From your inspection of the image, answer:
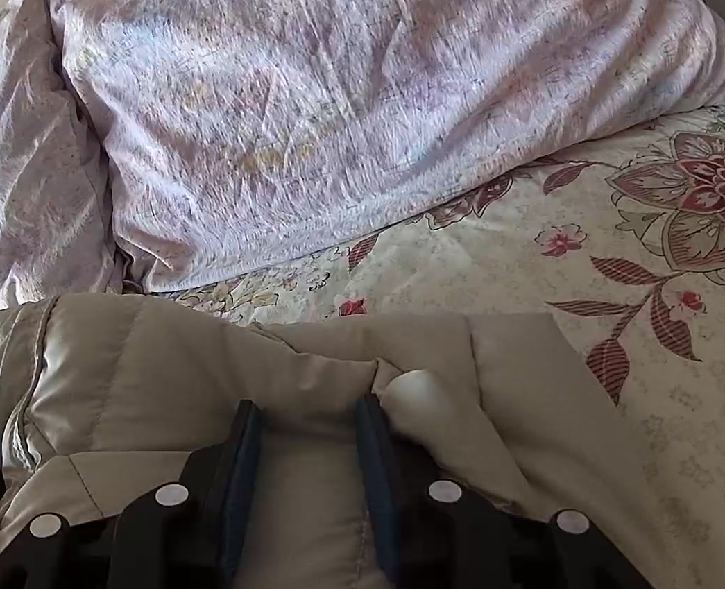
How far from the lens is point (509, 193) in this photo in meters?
0.245

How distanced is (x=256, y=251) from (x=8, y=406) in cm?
20.0

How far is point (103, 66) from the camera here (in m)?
0.256

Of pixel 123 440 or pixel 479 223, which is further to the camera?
pixel 479 223

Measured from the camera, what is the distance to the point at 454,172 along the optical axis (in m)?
0.250

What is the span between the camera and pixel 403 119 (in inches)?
9.83

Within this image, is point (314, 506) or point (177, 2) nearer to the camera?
point (314, 506)

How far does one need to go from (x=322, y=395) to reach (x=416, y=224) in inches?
6.43

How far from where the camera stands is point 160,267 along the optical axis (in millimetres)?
313

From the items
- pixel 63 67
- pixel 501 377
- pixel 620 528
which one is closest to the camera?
pixel 620 528

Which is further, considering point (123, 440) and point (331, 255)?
point (331, 255)

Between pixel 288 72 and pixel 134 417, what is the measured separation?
0.717ft

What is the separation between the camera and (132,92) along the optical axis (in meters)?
0.263

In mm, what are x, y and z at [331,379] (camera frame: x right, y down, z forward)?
(-9, 24, 119)

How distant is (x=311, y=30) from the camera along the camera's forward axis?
0.725 ft

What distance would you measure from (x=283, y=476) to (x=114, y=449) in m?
0.050

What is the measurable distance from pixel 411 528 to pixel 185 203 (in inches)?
10.92

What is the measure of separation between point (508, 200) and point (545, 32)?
0.367 feet

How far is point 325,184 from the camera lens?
27.0 cm

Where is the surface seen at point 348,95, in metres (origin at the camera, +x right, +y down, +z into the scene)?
(-0.006, -0.123, 0.245)

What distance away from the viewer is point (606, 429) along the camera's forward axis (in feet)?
0.345

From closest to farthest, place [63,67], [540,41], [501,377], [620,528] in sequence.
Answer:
[620,528]
[501,377]
[540,41]
[63,67]

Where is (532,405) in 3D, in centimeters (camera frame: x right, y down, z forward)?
(4.9, 3.1, 11.3)
